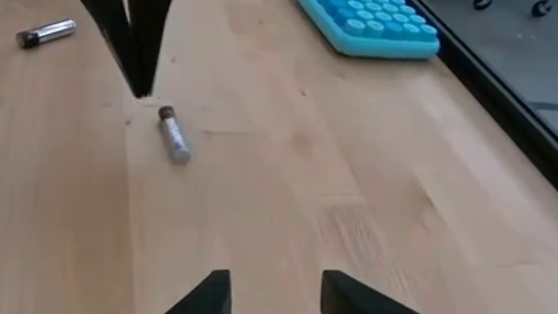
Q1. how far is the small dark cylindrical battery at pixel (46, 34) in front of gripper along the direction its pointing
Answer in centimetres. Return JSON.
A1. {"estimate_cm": 23.8}

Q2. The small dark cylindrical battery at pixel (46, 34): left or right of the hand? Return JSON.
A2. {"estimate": "left"}

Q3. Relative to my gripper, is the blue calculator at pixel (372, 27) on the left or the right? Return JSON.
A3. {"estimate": "right"}

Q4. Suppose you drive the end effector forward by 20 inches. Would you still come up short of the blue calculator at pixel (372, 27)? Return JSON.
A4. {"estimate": false}

